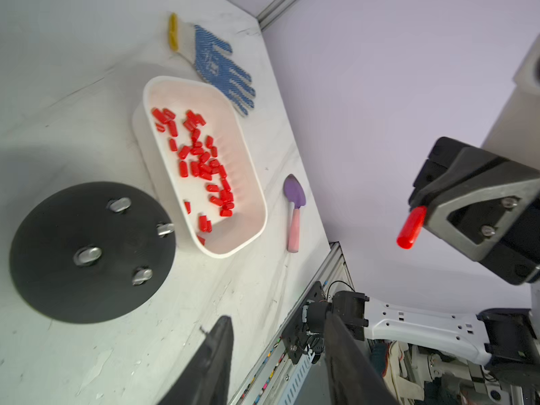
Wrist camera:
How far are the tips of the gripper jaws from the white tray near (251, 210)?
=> Something like 33.6 centimeters.
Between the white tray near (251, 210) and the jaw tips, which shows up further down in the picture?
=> The jaw tips are further down in the picture.
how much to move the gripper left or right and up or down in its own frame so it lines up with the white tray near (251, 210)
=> In the gripper's own frame, pointing the fingers straight at the white tray near (251, 210) calls for a shift of 5.7 centimeters to the left and 12.1 centimeters down.
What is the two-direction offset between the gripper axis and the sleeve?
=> About 7.3 centimeters to the right and 1.6 centimeters up.
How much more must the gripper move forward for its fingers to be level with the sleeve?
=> That'd be 4.7 centimeters.
